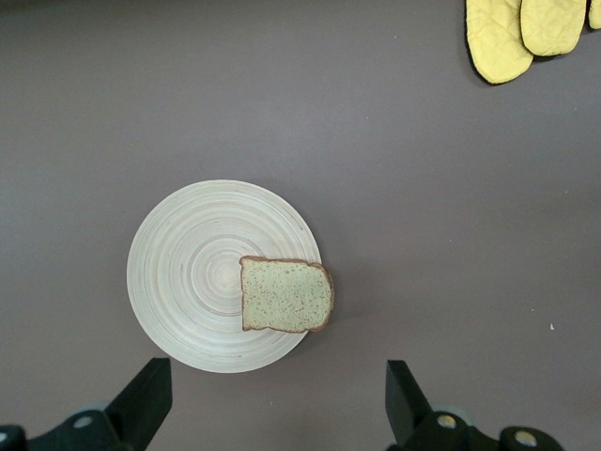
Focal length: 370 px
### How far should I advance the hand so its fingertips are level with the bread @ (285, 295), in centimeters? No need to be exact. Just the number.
37

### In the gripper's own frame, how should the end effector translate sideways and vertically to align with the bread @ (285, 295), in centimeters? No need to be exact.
left: 2; down: 7

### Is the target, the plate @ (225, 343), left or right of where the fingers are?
left

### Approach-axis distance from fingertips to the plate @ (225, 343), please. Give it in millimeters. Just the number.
402

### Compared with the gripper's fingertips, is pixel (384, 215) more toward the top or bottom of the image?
top

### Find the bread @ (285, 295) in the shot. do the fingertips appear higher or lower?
lower

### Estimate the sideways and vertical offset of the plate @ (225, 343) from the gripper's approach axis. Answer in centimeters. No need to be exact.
left: 11; down: 15

